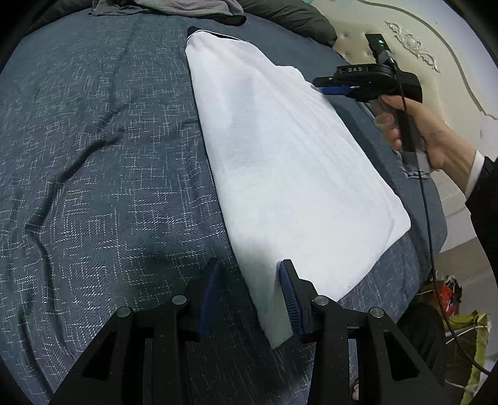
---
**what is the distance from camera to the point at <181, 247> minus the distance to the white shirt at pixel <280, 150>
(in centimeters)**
-4.6 cm.

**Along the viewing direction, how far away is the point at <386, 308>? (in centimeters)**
16.6 cm.

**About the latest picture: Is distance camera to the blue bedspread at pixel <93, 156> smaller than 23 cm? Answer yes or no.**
Yes.

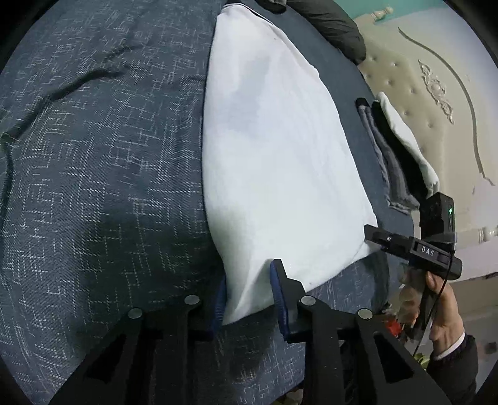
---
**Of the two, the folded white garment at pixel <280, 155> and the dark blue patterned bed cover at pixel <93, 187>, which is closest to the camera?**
The dark blue patterned bed cover.

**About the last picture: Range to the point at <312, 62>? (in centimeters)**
33.3 cm.

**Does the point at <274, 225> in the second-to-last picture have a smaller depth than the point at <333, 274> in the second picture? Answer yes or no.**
Yes.

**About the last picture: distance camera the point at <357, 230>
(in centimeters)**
20.8 cm.

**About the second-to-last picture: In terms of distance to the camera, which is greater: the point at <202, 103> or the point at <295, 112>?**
The point at <295, 112>.

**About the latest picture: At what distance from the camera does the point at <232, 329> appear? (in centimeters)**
11.2 cm.

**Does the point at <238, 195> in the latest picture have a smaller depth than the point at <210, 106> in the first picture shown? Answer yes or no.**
Yes.

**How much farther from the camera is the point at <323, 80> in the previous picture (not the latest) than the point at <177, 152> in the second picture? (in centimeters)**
12.4 cm.

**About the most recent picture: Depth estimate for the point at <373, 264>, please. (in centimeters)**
25.8 cm.

